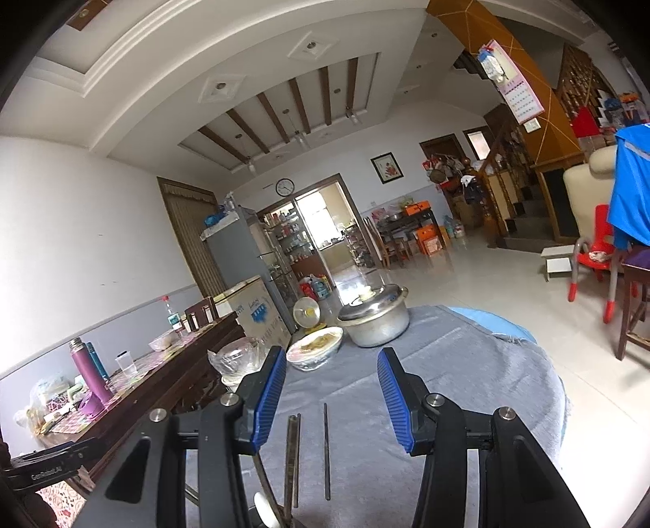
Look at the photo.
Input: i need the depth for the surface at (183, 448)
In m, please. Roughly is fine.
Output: Its depth is about 0.06 metres.
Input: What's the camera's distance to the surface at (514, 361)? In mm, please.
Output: 327 millimetres.
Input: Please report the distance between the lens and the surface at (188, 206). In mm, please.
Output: It's roughly 2984 millimetres from the lens.
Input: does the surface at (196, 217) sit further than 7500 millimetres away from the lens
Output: No
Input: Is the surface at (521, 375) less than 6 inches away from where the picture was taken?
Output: No
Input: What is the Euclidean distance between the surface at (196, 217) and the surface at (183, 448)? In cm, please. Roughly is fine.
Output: Straight line: 373 centimetres.
